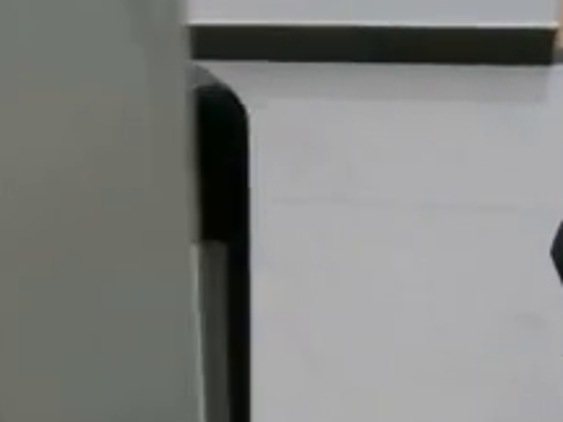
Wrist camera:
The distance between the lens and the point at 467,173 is 54.0 in.
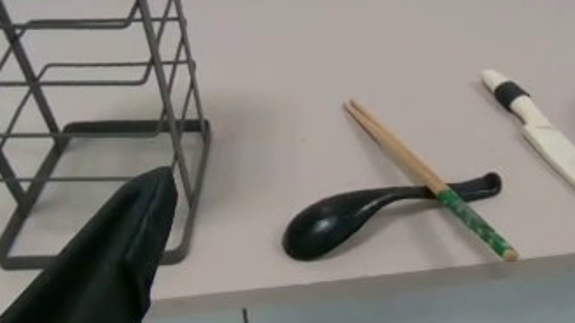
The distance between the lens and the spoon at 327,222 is 13.8 in.
